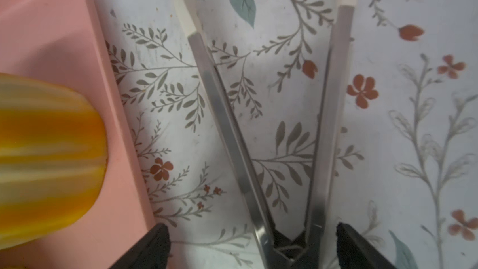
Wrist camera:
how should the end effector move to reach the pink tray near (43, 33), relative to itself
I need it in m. 0.149m to the left / 0.082m up / 0.089m forward
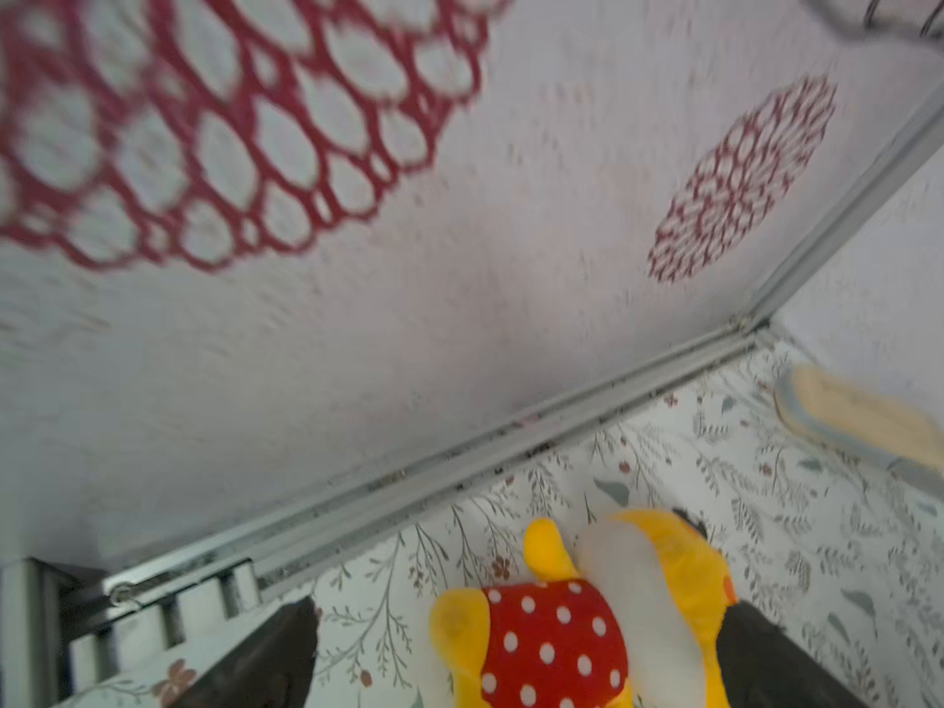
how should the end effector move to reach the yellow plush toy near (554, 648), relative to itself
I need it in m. 0.021m to the right / 0.131m down / 0.083m forward
